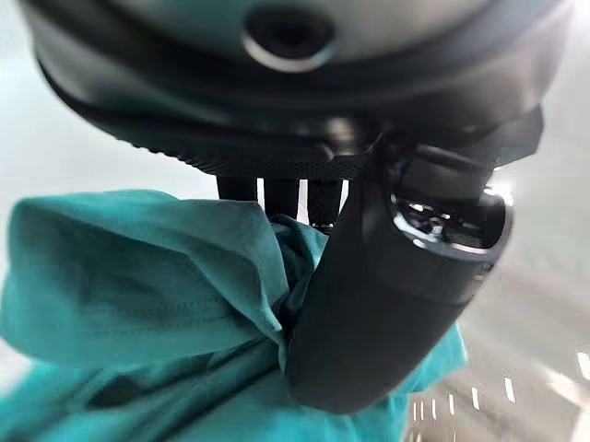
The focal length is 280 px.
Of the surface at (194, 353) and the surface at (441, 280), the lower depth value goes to the surface at (441, 280).
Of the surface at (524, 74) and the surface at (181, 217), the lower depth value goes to the surface at (524, 74).
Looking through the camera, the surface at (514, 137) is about 0.061 meters away.
